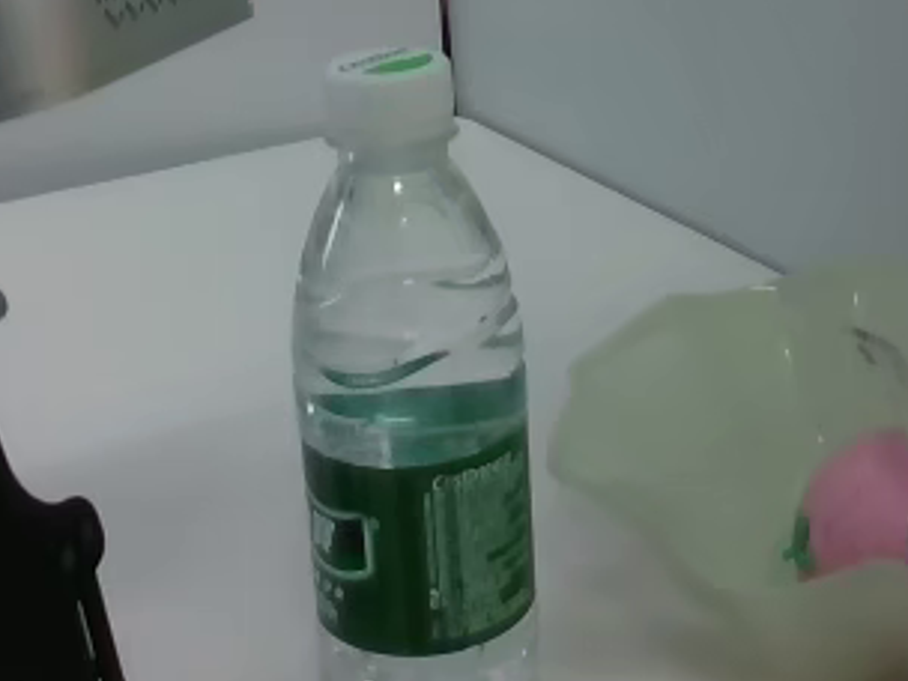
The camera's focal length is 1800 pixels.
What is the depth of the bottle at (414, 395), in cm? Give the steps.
Actual span ≈ 5.6 cm
Edge pixels: (300, 404), (524, 388)
Span in pixels = √((524 − 300)² + (404 − 388)²) = 225 px
Distance = focal length × actual span / span in pixels = 1800 × 5.6 / 225 = 44.8 cm
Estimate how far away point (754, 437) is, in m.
0.580
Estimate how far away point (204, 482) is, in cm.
61.6
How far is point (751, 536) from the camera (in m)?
0.549
